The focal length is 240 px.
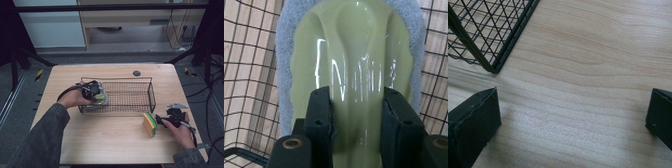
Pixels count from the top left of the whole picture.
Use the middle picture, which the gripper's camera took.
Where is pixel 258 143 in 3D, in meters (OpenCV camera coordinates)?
(-0.061, 0.048, 0.184)

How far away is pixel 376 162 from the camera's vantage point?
3.48 inches

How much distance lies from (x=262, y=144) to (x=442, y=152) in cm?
15.0

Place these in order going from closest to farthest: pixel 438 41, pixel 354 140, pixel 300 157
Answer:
pixel 300 157
pixel 354 140
pixel 438 41

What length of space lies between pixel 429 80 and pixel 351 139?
0.09 meters

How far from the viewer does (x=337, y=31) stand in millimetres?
88

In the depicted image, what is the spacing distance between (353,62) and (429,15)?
0.09m

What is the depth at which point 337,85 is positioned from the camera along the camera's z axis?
0.09 m

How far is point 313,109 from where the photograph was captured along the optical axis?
0.271 ft

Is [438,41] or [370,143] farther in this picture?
[438,41]

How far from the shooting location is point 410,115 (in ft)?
0.26

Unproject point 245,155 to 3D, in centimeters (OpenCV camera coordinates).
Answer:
(-7.2, 5.7, 18.2)

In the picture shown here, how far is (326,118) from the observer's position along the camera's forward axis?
0.251ft

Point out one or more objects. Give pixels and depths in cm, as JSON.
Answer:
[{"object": "scrubber", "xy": [352, 65], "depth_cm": 8.8}]

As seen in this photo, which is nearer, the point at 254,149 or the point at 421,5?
the point at 421,5

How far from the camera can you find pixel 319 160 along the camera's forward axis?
0.246ft

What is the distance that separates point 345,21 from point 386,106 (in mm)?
35

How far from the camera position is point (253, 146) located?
0.608 ft
